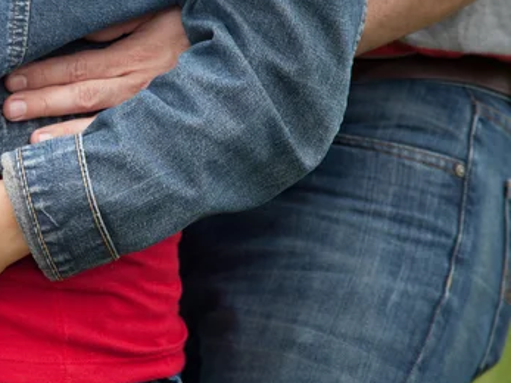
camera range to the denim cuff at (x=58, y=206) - 113.7 centimeters
